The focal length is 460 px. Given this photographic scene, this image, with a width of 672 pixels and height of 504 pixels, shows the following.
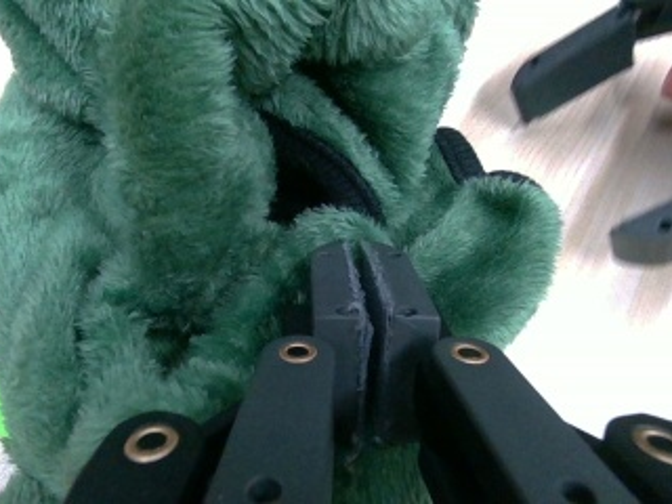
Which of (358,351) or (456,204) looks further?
(456,204)

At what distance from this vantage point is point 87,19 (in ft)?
0.29

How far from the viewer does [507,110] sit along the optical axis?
0.18 m

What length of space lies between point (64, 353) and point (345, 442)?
0.155 ft

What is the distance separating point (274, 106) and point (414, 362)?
64 mm

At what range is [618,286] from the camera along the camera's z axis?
0.508 feet

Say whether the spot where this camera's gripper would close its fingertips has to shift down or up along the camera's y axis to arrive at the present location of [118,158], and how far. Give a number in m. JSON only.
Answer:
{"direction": "up", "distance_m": 0.024}

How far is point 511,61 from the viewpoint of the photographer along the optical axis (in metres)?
0.20

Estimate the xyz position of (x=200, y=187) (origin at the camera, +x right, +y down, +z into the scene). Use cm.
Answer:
(-2.7, -1.3, 8.8)

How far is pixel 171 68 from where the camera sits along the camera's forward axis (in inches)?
3.29

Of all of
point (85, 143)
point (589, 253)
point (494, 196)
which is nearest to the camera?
point (85, 143)

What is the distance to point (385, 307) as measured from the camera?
0.08m

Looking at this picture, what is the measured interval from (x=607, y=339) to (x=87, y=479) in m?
0.15

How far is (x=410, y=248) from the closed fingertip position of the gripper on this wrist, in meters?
0.02

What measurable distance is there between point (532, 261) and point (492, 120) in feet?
0.31

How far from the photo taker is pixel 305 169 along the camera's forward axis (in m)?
0.10

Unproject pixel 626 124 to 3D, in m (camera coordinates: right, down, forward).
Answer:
(0.121, -0.053, 0.194)

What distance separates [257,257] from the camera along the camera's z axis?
8.9 cm

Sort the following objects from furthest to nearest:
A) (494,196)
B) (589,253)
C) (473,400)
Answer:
(589,253) → (494,196) → (473,400)

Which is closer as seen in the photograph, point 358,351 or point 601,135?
point 358,351

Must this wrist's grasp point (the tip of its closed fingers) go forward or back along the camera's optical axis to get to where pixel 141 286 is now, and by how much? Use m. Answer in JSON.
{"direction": "back", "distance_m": 0.036}

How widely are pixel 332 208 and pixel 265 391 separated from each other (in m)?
0.05

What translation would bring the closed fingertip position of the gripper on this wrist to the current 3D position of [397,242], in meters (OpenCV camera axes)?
(0.012, -0.010, 0.005)

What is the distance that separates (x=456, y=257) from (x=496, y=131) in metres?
0.09

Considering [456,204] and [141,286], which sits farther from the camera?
[456,204]

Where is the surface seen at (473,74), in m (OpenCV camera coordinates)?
(0.057, -0.074, 0.191)

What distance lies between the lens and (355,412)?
0.252 feet
